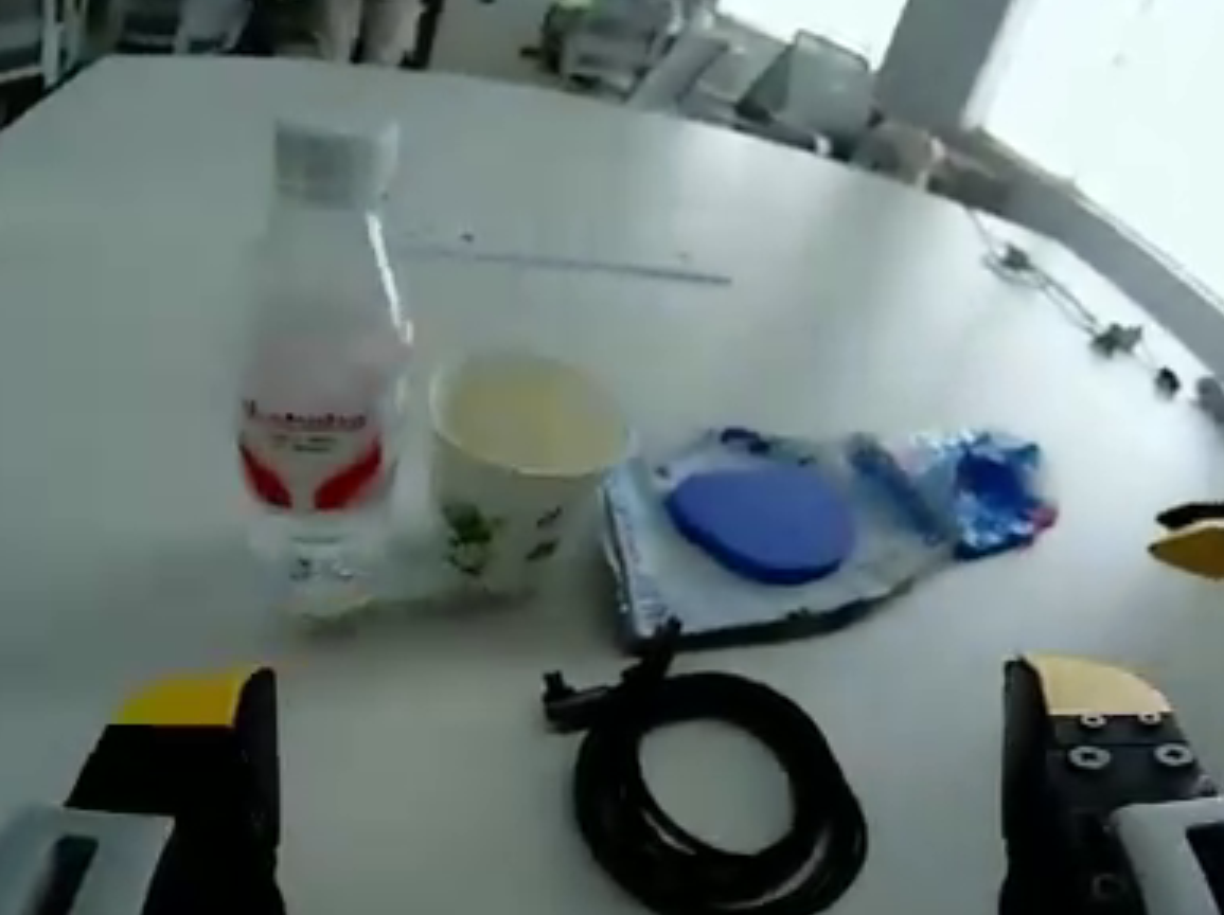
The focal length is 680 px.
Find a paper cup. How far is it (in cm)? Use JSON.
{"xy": [532, 430], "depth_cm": 26.7}
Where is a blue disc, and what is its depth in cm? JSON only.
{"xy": [770, 525], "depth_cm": 32.8}
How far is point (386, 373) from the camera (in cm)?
17.5
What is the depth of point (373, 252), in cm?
16.4
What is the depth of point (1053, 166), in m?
2.174
